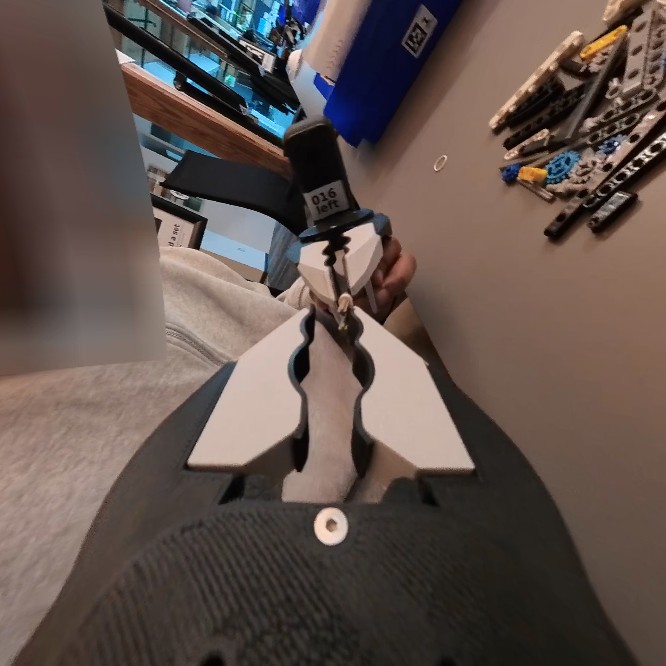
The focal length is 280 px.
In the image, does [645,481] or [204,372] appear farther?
[204,372]

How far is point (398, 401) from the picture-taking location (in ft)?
0.262

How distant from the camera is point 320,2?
4.565ft

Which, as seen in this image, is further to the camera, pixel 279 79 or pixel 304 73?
pixel 279 79

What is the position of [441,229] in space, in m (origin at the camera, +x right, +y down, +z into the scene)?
(0.111, -0.106, 0.286)

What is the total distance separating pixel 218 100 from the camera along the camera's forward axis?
71.5 centimetres

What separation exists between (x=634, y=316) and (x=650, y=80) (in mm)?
141

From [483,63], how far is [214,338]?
0.400 m

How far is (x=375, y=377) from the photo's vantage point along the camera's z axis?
0.089 meters

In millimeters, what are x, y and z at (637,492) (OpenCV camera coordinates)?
(141, 74, 129)

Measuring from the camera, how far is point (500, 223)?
229 millimetres

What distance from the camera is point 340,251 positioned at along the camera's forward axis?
24.3 cm

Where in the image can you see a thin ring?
(440, 163)

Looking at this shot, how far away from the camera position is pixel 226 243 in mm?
4216

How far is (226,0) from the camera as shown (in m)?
4.015

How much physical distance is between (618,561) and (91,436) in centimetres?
29.3

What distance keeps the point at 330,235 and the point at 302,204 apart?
3.861 ft

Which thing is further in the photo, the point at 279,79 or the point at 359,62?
the point at 279,79
